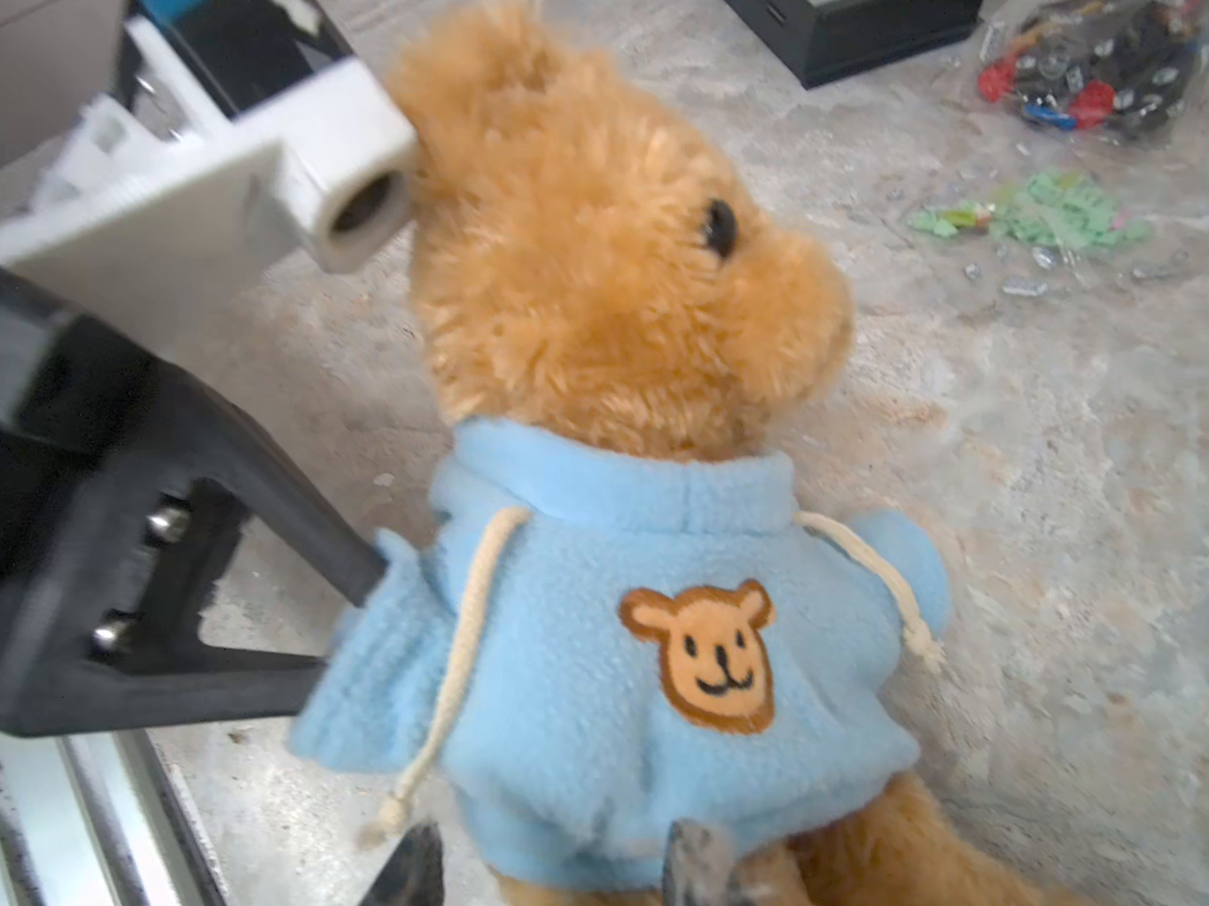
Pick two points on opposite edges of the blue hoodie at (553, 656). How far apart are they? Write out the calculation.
Physical size ≈ 12.4 cm
Opposite edges: (337, 631), (875, 695)
Size in pixels = √((875 − 337)² + (695 − 631)²) = 542 px
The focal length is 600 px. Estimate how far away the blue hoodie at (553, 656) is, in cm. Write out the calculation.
Depth = focal length × physical size / size in pixels = 600 × 12.4 / 542 = 13.7 cm
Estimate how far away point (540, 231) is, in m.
0.138
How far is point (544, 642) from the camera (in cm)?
12.3
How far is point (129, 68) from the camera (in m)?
0.125
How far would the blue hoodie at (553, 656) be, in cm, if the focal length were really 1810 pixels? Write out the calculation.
Depth = focal length × physical size / size in pixels = 1810 × 12.4 / 542 = 41.4 cm
